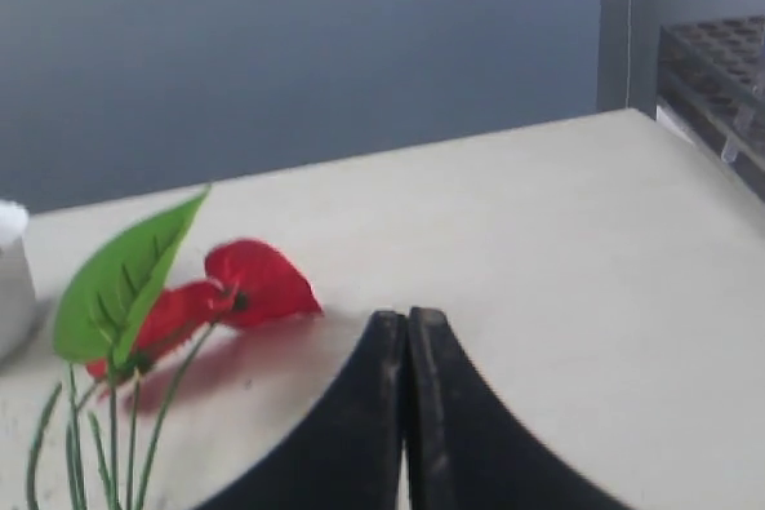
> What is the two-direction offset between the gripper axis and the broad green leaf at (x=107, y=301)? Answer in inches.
left: 6, then down: 4
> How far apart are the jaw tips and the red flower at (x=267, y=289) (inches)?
12
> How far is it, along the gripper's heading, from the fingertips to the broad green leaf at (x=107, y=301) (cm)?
18
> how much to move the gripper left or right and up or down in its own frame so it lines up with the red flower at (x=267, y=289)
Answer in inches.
left: 4, then down: 5
